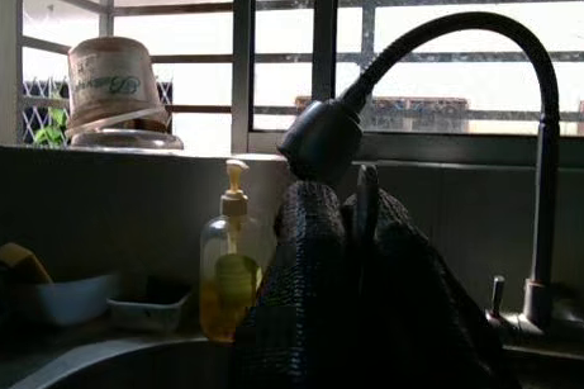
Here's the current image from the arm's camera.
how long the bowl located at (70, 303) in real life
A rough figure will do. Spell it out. four inches
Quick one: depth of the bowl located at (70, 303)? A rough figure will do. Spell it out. twenty-one inches
